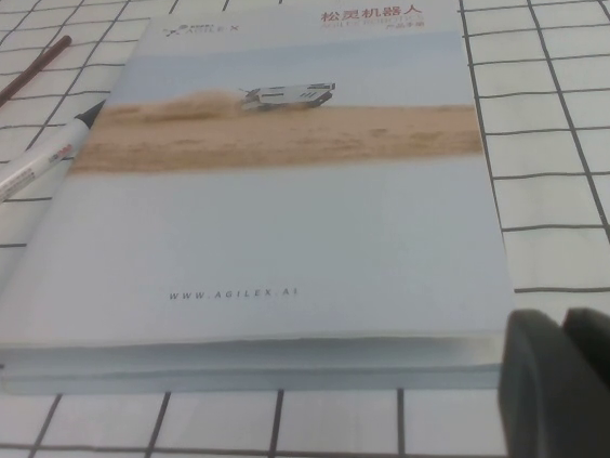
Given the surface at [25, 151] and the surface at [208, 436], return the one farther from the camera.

The surface at [25, 151] is deeper.

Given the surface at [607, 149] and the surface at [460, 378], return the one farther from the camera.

The surface at [607, 149] is deeper.

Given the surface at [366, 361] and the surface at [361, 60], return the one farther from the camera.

The surface at [361, 60] is deeper.

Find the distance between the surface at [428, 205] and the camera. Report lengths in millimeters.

Looks like 293 mm.

